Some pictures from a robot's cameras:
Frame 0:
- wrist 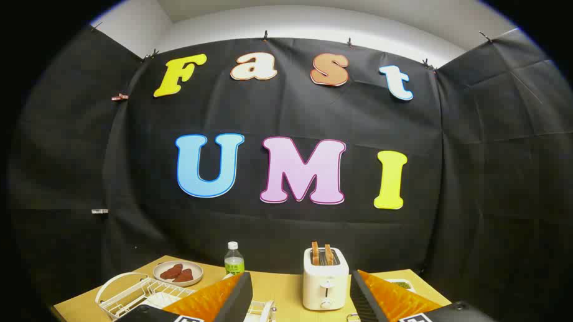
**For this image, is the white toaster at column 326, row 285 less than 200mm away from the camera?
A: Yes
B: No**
B

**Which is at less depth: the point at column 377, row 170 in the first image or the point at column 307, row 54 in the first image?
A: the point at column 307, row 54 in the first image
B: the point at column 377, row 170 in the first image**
B

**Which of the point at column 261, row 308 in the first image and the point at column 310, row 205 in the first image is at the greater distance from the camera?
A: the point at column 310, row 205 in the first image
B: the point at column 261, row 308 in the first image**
A

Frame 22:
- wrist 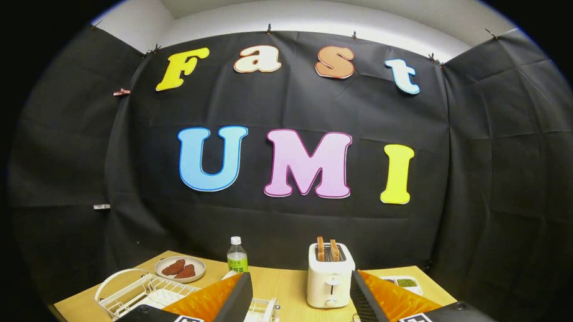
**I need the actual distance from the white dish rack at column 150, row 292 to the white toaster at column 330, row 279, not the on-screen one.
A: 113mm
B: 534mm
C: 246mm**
B

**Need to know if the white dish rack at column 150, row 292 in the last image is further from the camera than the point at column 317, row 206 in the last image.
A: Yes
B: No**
B

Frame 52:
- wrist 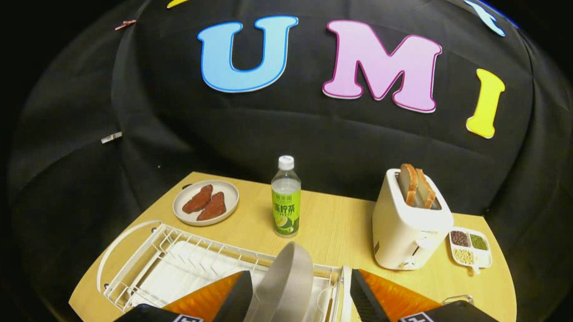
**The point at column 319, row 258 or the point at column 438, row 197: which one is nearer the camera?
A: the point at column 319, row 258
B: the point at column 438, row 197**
B

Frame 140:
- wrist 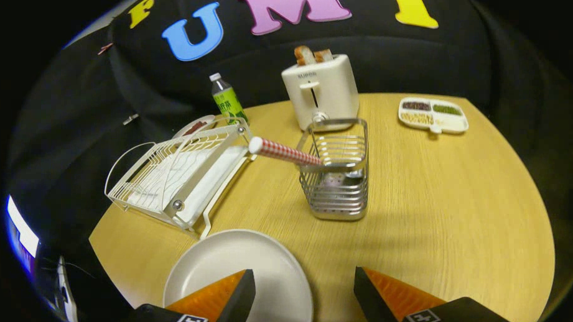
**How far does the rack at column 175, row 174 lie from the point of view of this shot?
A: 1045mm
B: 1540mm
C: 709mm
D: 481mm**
D

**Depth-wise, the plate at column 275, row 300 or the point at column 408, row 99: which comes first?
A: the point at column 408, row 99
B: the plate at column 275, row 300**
B

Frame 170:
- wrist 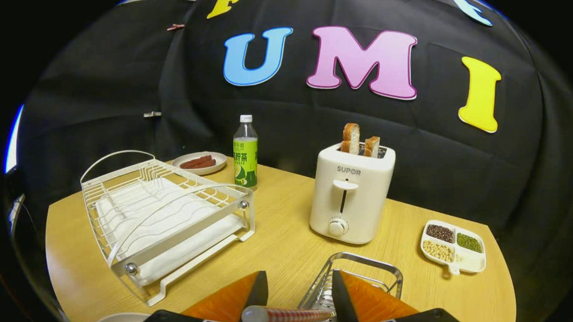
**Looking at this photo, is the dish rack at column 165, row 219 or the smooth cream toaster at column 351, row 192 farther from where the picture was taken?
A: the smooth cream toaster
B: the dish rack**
B

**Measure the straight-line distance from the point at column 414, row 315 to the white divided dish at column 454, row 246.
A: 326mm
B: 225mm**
A

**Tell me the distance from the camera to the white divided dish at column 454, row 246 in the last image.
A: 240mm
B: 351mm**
A

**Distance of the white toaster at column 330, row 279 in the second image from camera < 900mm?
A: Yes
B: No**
A

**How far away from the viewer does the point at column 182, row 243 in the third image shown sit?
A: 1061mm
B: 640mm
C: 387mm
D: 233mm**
C

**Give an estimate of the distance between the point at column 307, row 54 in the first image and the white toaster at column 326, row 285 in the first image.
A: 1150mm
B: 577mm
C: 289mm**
A

